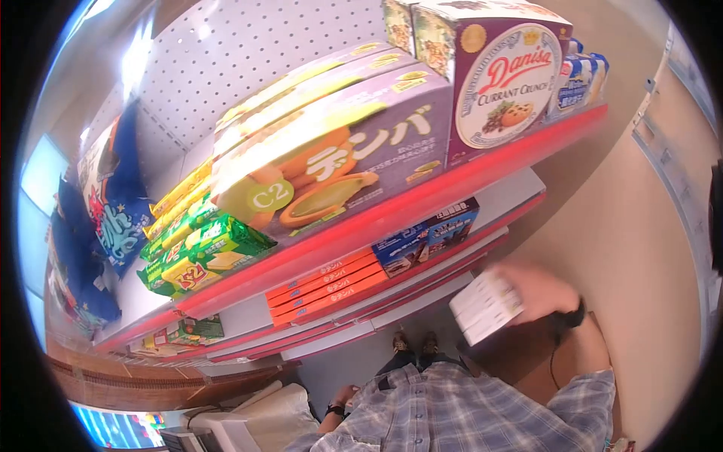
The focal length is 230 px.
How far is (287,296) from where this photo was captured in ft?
1.231

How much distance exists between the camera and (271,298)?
378 millimetres

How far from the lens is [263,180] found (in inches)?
4.26

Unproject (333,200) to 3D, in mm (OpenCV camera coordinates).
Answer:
(-28, -13, 155)

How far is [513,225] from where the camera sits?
682mm

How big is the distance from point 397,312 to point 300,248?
120.6 centimetres

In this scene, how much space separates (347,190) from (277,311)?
0.314 meters

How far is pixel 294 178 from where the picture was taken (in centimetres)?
12.1

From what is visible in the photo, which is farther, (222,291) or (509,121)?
(222,291)

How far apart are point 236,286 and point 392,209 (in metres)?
0.168

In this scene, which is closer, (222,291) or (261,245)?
(261,245)

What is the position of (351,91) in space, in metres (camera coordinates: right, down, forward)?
(-0.013, -0.069, 0.111)

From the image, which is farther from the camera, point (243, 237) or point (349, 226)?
point (349, 226)

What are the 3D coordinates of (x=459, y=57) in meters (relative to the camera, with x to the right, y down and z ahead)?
(0.043, -0.083, 0.091)

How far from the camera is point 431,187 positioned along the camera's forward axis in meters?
0.192

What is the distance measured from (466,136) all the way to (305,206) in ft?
0.409

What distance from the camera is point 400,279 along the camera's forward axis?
18.80 inches

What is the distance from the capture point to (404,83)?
0.108m

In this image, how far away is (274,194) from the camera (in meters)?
0.123

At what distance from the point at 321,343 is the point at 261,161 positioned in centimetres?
143.8

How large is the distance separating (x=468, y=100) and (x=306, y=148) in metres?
0.101
